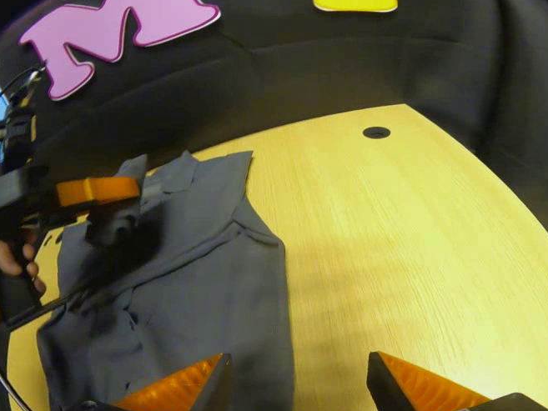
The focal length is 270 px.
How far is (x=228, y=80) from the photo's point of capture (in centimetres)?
47.9

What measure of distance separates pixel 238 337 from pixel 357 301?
5.31 inches

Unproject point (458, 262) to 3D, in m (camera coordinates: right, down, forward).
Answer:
(0.207, 0.065, 0.242)

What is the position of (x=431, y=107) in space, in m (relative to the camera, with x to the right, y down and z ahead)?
(0.387, -0.302, 0.557)

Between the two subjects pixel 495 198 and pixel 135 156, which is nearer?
pixel 495 198

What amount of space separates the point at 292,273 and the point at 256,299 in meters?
0.06

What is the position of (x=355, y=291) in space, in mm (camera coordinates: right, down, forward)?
(87, 102, 260)

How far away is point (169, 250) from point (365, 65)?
0.56m

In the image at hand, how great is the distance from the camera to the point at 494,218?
26.6 centimetres

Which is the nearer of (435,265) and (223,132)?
(435,265)

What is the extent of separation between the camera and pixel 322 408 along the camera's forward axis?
0.559 ft

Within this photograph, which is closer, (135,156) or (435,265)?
(435,265)

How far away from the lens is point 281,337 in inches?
9.34

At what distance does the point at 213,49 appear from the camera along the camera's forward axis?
408 millimetres

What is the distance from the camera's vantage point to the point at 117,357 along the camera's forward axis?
0.816 ft

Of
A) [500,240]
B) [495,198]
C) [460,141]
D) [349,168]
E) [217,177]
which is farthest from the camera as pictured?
[460,141]

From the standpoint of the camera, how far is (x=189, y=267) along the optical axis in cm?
35.3

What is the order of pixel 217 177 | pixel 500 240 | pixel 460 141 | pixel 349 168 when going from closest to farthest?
pixel 500 240 → pixel 349 168 → pixel 217 177 → pixel 460 141

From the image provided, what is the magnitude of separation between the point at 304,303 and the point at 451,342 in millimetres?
164

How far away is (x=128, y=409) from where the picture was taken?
0.06 metres

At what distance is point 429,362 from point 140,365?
32.1 cm

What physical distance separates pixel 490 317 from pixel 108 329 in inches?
18.70

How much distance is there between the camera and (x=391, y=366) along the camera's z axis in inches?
3.97
